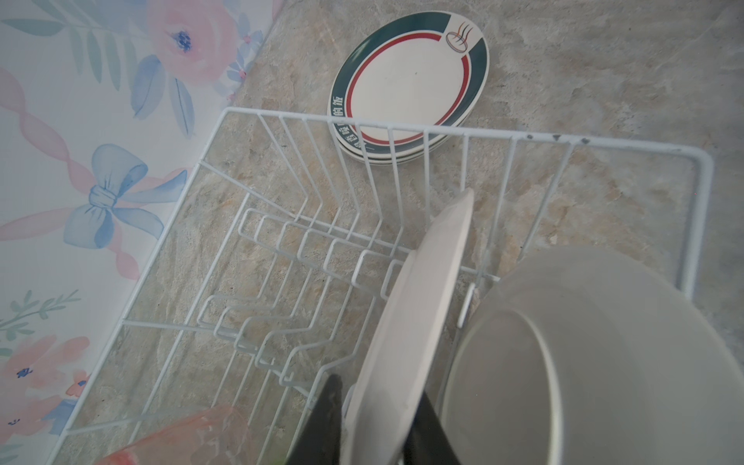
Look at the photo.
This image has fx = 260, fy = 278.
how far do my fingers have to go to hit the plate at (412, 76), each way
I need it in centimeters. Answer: right: 5.8 cm; up: 10.9 cm; forward: 29.2 cm
